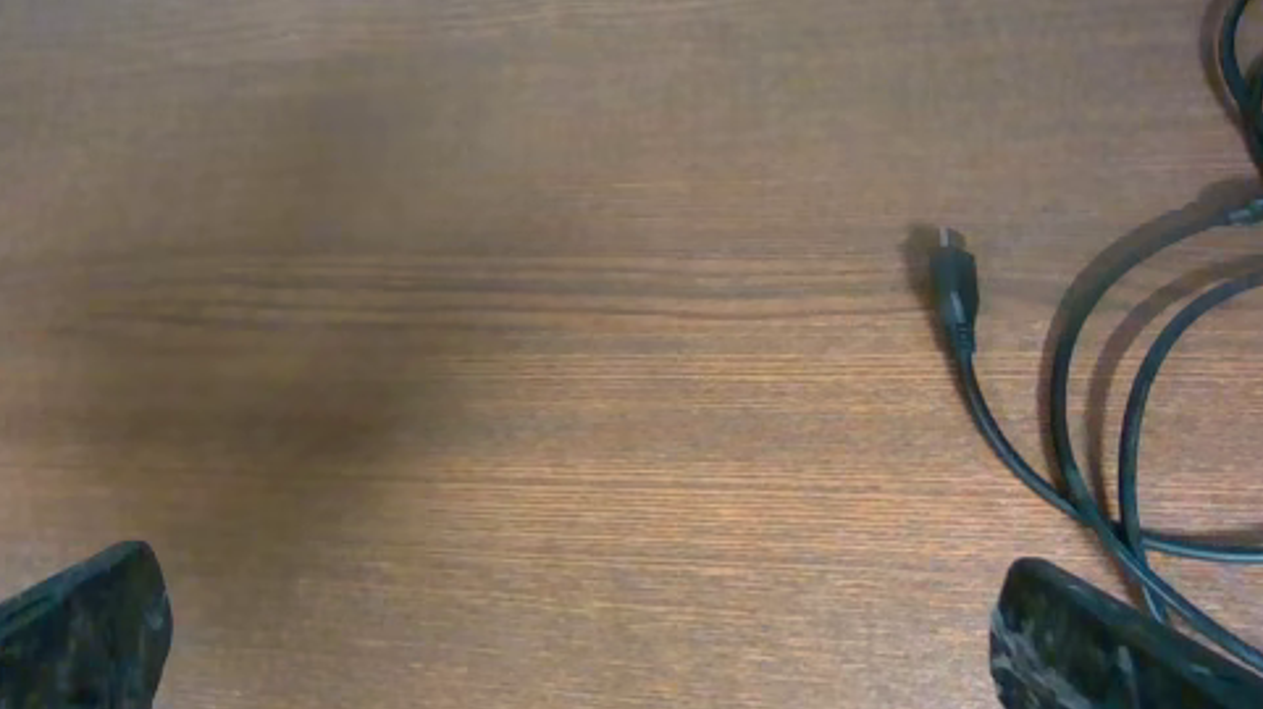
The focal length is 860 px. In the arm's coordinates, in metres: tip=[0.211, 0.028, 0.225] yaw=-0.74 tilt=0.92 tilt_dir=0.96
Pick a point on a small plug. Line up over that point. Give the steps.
Small plug: pixel (951, 261)
Spot straight below the gripper: (694, 697)
Offset right in the image ≈ 0.113 m
Offset up in the image ≈ 0.160 m
Image right, in the arm's axes = (cos(yaw), sin(yaw)) = (cos(-0.74), sin(-0.74)) = (0.738, -0.674)
Image up, in the arm's axes = (-sin(yaw), cos(yaw)) = (0.674, 0.738)
Move = offset right * image right + offset up * image up = 0.113 * (0.738, -0.674) + 0.160 * (0.674, 0.738) = (0.191, 0.042) m
Target = tip + move = (0.211, 0.028) + (0.191, 0.042) = (0.402, 0.070) m
Length of the move = sqrt(0.191^2 + 0.042^2) = 0.196 m
Lined up to begin with (within 0.02 m)? 0.196 >= 0.02, so no
